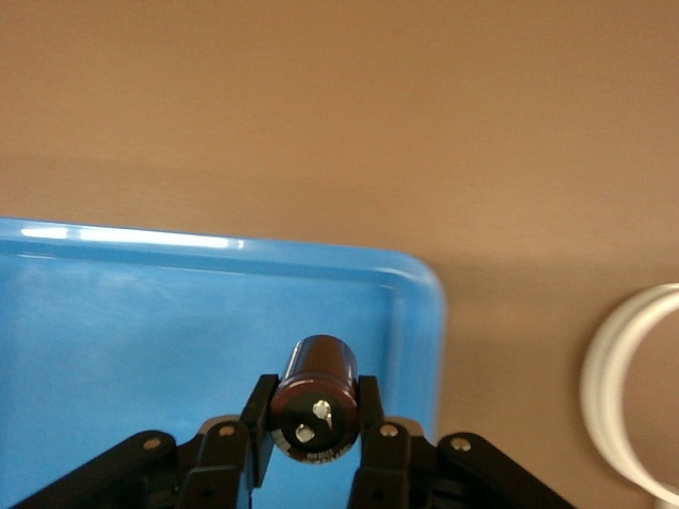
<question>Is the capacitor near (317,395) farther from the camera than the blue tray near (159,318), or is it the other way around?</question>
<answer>blue tray</answer>
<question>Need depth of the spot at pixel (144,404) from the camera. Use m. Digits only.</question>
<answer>0.281</answer>
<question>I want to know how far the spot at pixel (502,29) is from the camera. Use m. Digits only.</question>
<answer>0.302</answer>
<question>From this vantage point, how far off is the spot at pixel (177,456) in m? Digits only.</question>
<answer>0.112</answer>
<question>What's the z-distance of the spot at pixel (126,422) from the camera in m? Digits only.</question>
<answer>0.280</answer>
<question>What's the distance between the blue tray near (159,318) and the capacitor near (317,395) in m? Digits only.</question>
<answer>0.189</answer>
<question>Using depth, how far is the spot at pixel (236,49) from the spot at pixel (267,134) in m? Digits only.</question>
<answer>0.063</answer>
